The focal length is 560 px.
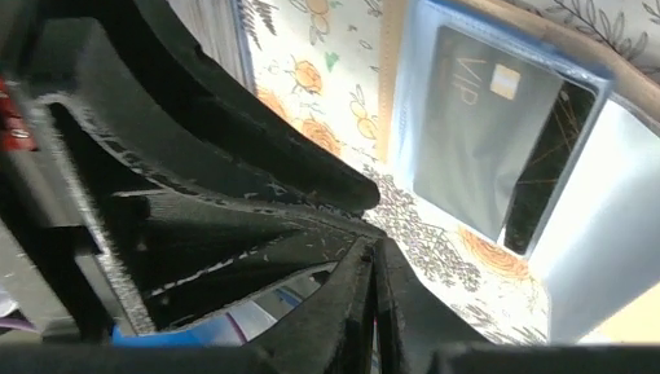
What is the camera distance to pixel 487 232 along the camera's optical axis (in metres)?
0.22

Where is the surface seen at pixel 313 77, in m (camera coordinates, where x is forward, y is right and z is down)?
(0.266, -0.007, -0.052)

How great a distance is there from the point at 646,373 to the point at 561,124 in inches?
5.78

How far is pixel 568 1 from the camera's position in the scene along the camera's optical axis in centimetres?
15.2

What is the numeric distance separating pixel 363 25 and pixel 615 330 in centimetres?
15.8

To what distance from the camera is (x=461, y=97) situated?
0.19m

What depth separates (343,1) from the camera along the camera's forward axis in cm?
22.0

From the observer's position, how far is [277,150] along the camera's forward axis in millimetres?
176

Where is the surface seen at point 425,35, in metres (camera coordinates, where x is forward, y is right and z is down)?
(0.184, 0.032, -0.050)

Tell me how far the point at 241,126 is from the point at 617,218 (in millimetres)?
118

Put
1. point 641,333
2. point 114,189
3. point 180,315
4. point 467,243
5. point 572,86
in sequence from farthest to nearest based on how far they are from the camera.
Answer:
point 467,243
point 641,333
point 180,315
point 572,86
point 114,189

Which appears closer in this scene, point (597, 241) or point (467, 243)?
point (597, 241)

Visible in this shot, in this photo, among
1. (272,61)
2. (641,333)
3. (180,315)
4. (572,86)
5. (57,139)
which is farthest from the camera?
(272,61)

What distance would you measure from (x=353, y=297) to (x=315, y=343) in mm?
23

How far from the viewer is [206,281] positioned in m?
0.18

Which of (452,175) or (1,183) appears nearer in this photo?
(1,183)

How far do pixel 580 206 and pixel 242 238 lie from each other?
109mm

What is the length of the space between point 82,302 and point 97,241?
0.03 m

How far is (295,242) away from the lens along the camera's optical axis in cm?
17.4

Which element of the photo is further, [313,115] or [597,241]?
[313,115]

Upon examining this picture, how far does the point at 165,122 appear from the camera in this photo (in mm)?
135

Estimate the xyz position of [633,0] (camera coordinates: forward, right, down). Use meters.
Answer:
(0.139, 0.080, -0.049)

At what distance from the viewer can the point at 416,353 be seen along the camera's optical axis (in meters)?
0.07
